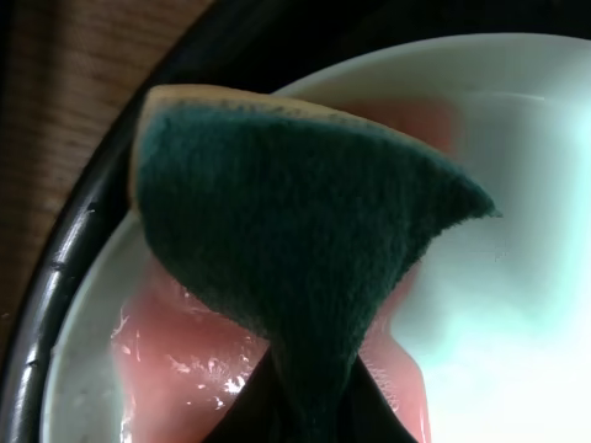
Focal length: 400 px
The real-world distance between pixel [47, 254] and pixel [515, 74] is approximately 10.9cm.
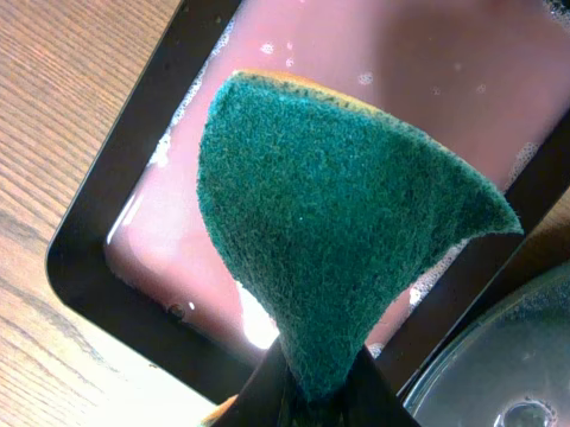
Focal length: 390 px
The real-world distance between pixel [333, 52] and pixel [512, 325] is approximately 18.1cm.
